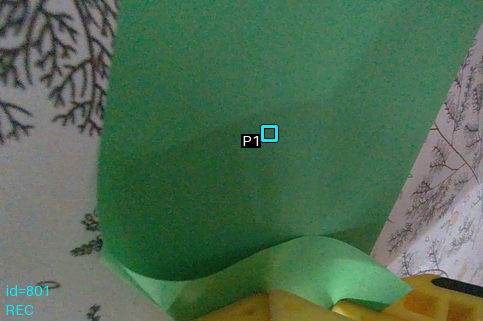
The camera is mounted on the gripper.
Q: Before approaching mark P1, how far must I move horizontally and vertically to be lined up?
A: left by 0.0 in, then up by 2.1 in
